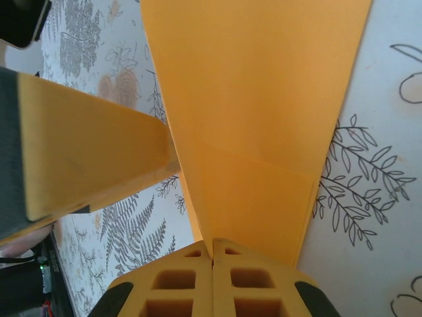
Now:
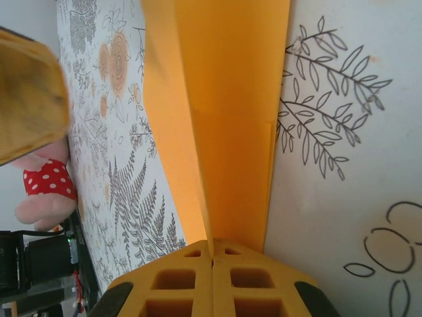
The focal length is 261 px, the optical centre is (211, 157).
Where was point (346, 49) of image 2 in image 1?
[376, 145]
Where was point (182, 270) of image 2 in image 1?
on the gripper
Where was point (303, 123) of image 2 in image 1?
[334, 197]
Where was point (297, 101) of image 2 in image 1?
[328, 177]
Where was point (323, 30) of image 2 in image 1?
[355, 125]
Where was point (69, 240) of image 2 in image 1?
[42, 267]
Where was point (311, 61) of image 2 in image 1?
[343, 147]
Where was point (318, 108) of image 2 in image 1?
[348, 187]
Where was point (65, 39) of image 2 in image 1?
[52, 58]
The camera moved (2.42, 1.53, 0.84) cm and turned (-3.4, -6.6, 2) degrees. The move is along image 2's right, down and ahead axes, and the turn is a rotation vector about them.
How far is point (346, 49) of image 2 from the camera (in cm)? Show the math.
Same point in image 1: (376, 145)
Lens distortion: small
Corrected for the turn = (376, 145) rotated by (3.4, 6.6, -2) degrees = (422, 121)
Shift in x = 422 - 346 = 76 px
Pixels from centre = 422 - 211 = 211 px
Depth = (focal length × move right - pixels from centre × move ahead) / shift = (261 × 2.42 - 211 × 0.84) / 76 = (631.62 - 177.24) / 76 = 454.38 / 76 = 6.0 cm
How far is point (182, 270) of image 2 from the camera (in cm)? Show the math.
Same point in image 1: it moves with the camera, so can't triangulate
Depth by eye ≈ 7.2 cm
